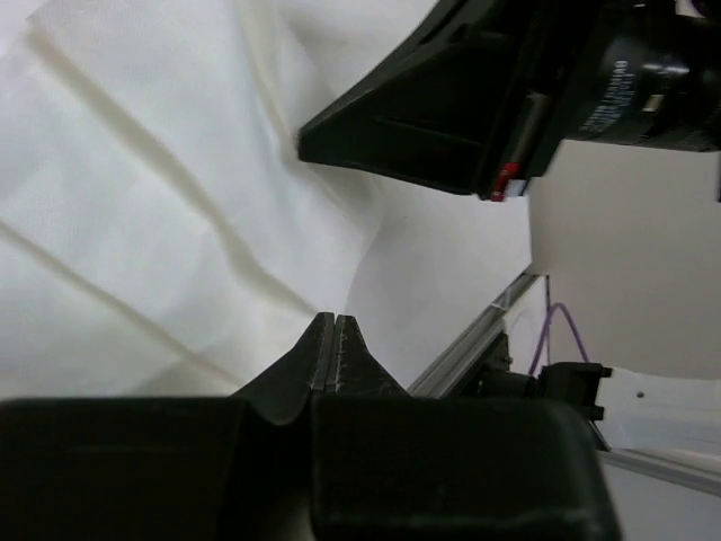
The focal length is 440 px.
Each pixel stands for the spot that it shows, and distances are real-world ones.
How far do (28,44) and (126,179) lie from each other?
0.059 m

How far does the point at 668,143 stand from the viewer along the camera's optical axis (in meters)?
0.205

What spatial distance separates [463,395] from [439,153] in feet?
1.216

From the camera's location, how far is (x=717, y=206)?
54.5 cm

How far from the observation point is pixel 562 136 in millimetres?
188

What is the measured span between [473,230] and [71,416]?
50.7 cm

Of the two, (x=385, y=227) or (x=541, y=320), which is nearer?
(x=385, y=227)

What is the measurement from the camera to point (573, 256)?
69.2 centimetres

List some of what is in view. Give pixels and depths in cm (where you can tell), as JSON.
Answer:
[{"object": "clothing", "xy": [148, 203], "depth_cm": 20.7}, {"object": "metal rail", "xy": [473, 348], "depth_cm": 53.2}, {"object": "purple cable", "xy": [576, 334]}]

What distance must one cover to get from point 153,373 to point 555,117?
0.217 metres

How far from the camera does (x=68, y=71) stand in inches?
6.96

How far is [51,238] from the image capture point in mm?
177

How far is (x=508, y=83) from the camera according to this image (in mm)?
183

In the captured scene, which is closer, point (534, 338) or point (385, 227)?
point (385, 227)

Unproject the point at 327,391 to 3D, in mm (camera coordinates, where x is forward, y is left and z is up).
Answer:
(82, 5, -22)

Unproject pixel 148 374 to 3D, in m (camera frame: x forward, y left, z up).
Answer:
(0.213, 0.099, -0.048)

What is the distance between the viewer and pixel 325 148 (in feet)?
0.707

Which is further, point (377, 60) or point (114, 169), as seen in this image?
point (377, 60)
